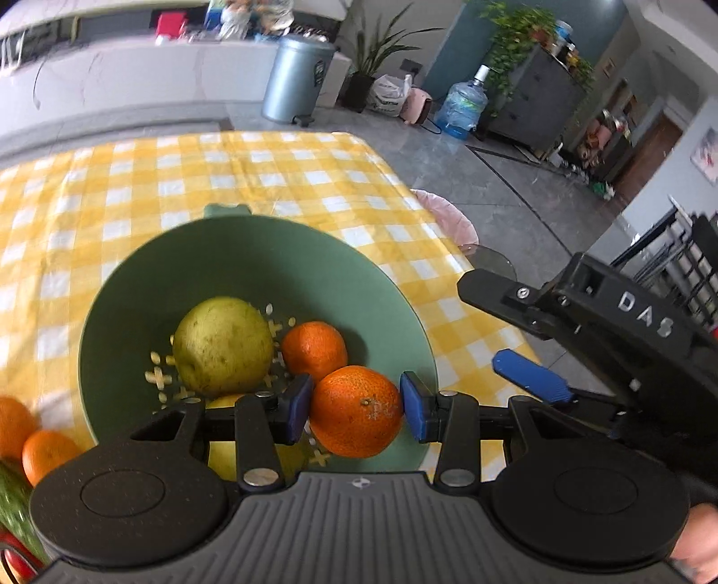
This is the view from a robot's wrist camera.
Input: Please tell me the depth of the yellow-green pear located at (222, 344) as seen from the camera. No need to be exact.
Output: About 17 cm.
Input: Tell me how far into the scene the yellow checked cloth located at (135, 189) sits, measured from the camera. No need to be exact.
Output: About 28 cm.
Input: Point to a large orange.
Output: (357, 411)
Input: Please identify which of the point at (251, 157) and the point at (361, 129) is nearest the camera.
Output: The point at (251, 157).
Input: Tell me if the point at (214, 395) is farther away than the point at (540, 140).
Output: No.
